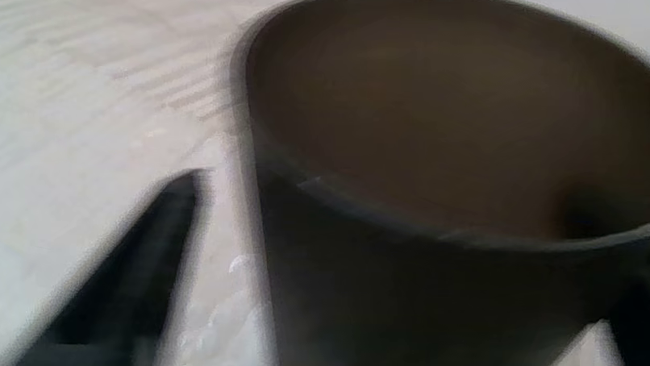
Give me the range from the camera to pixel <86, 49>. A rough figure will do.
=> Approx. 35 cm.
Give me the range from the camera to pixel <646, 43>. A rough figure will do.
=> Approx. 26 cm.
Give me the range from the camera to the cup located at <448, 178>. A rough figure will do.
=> Approx. 13 cm.
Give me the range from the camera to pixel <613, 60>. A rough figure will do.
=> Approx. 10 cm.
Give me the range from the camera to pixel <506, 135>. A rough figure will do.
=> Approx. 12 cm.
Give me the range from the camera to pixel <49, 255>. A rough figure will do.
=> Approx. 21 cm.
